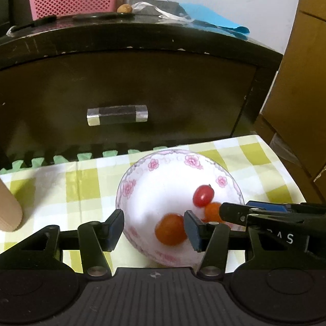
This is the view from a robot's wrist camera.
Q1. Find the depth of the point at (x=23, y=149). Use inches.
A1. 11.2 inches from the camera.

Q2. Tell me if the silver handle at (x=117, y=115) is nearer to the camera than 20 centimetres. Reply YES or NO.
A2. NO

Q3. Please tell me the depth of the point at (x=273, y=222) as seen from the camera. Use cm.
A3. 11.5 centimetres or so.

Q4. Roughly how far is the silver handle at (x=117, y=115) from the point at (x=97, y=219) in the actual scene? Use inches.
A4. That's roughly 6.1 inches.

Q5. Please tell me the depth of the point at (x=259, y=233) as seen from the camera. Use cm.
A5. About 8.5 centimetres from the camera.

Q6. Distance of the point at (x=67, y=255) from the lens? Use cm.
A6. Somewhere near 21.5 centimetres.

